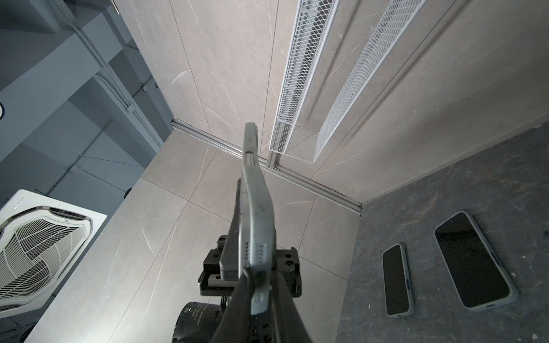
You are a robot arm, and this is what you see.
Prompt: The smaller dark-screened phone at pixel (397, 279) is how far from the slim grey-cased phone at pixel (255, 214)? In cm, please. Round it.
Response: 53 centimetres

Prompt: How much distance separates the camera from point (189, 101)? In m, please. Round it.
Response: 0.76 metres

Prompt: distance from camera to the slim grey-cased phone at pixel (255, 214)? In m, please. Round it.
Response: 0.08 metres

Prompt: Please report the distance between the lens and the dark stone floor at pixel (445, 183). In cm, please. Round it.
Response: 44 centimetres

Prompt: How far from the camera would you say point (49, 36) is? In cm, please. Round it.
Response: 155 centimetres

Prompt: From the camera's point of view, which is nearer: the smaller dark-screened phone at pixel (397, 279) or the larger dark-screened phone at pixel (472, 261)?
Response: the larger dark-screened phone

